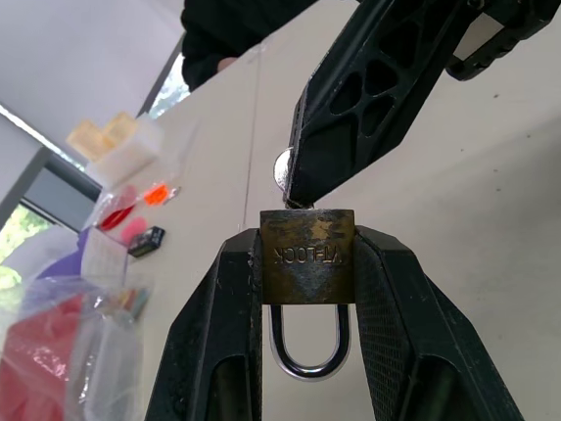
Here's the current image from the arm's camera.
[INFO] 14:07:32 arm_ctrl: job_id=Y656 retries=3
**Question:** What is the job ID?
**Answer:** Y656

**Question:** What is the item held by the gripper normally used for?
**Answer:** Locking things securely

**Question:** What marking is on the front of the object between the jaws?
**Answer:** Stamped lettering, upside down

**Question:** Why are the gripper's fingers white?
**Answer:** They aren't; they're black

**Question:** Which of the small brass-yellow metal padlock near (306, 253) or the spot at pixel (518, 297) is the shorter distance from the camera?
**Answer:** small brass-yellow metal padlock near (306, 253)

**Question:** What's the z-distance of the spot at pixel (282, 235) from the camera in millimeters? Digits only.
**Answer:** 96

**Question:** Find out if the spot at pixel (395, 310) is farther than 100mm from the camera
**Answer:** No

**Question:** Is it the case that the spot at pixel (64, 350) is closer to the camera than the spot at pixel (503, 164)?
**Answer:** No

